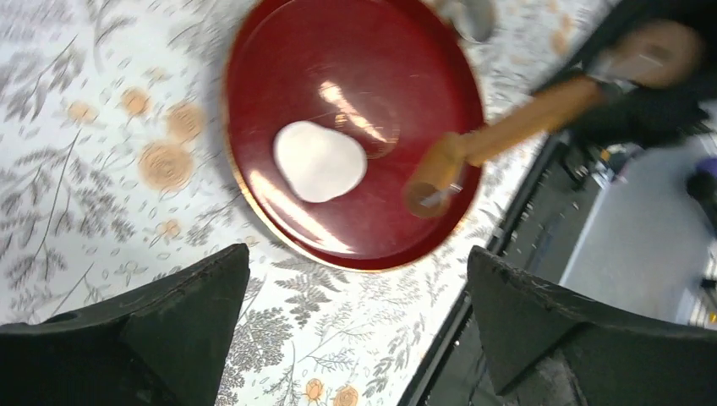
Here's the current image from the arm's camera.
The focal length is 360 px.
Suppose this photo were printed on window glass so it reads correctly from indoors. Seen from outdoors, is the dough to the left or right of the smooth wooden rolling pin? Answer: right
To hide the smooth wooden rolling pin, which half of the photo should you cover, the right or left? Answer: right
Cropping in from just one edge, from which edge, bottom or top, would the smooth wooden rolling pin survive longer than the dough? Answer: bottom
